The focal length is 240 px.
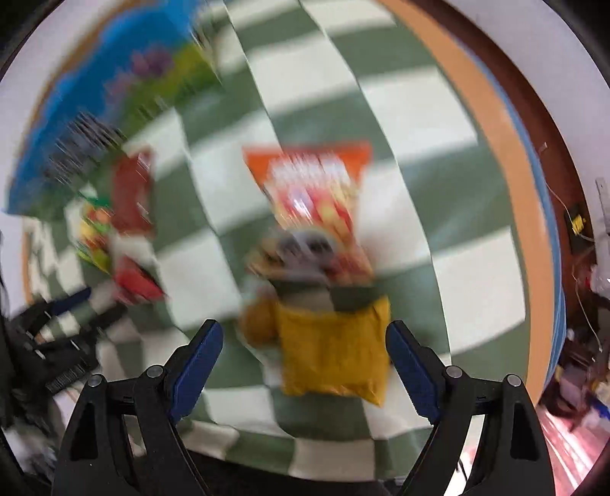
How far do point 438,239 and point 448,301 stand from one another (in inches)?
1.89

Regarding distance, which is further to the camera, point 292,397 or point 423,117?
point 292,397

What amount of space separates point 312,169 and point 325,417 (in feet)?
0.690

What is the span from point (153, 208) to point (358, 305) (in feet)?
0.675

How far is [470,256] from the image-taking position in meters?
0.149

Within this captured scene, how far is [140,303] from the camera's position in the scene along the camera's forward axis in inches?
8.36

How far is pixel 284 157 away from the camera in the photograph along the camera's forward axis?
0.475 feet

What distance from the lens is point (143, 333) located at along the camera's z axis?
0.219 metres

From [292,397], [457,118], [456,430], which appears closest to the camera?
[456,430]

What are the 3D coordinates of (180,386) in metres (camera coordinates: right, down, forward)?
(-0.042, 0.043, 0.064)

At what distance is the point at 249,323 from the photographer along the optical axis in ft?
0.601

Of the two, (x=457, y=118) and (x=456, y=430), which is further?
(x=457, y=118)

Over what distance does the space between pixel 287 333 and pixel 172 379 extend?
0.370 feet

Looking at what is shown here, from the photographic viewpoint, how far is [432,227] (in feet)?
0.507

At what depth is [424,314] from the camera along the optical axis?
161mm

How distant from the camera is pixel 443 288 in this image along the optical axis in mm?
154

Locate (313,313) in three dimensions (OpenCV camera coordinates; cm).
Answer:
(0.8, 4.3, 18.1)
